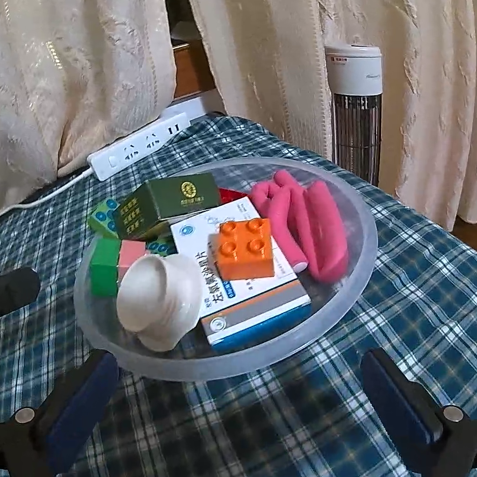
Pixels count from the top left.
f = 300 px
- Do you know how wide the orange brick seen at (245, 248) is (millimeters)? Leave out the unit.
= 35
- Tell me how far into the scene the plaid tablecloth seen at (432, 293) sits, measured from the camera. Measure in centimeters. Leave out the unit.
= 16.9
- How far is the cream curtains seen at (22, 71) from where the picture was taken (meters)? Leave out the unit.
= 0.298
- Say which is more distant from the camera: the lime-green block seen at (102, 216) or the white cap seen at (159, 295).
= lime-green block
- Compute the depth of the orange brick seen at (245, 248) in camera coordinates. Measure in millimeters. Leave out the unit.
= 173
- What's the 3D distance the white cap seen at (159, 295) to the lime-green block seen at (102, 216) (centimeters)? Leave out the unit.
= 10.9
